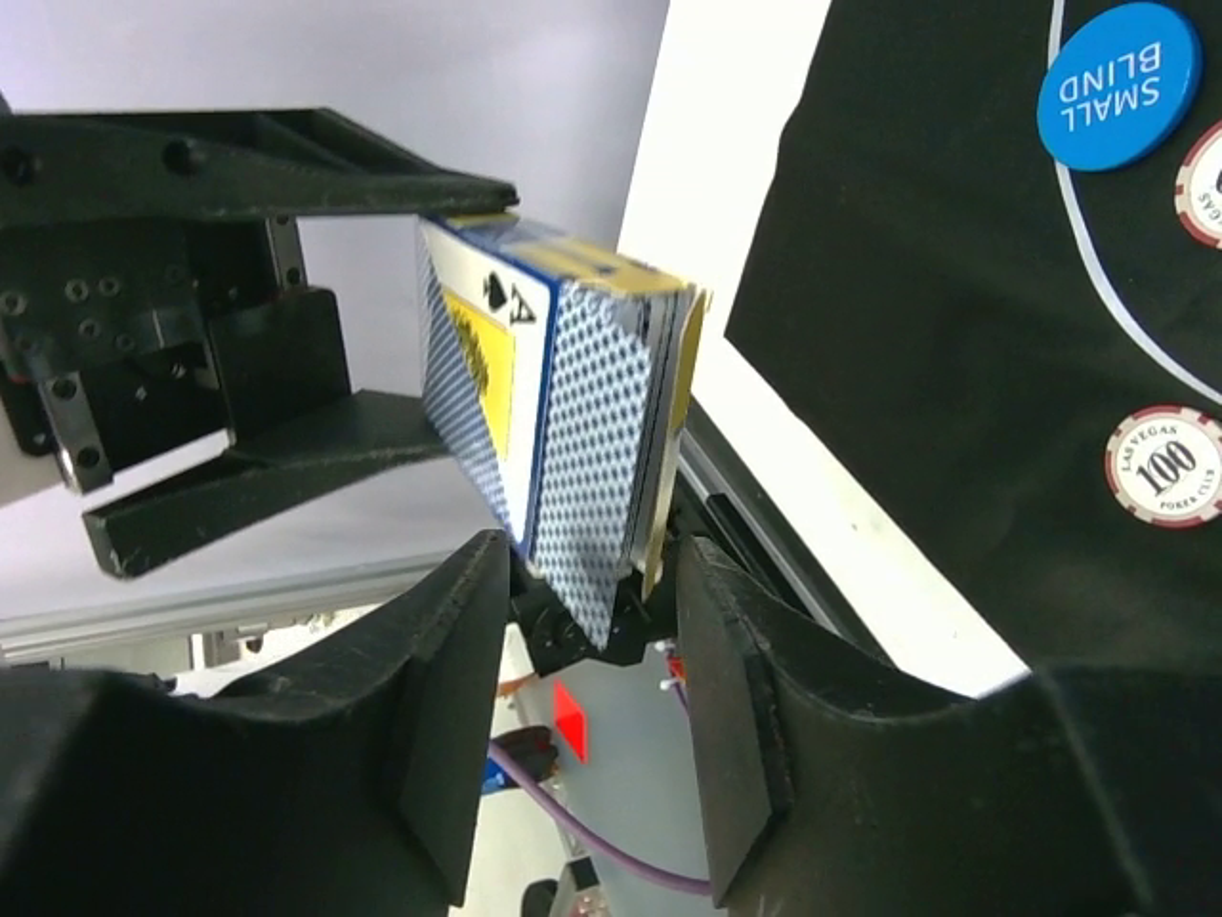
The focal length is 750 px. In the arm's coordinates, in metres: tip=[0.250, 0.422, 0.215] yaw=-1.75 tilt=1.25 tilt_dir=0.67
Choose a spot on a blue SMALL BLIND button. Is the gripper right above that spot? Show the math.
Blue SMALL BLIND button: at (1121, 81)
Where the gripper would land: (1207, 468)
Offset right in the image: about -0.038 m
Offset up in the image: about 0.121 m
Image right, in the arm's axes = (cos(yaw), sin(yaw)) = (cos(-1.75), sin(-1.75)) = (-0.178, -0.984)
Image up, in the arm's axes = (-sin(yaw), cos(yaw)) = (0.984, -0.178)
Move = offset right * image right + offset up * image up = -0.038 * (-0.178, -0.984) + 0.121 * (0.984, -0.178) = (0.126, 0.016) m
New position = tip + move = (0.250, 0.422) + (0.126, 0.016) = (0.376, 0.438) m
Length of the move = sqrt(0.126^2 + 0.016^2) = 0.127 m
Lined up (within 0.02 m)? 0.127 >= 0.02, so no
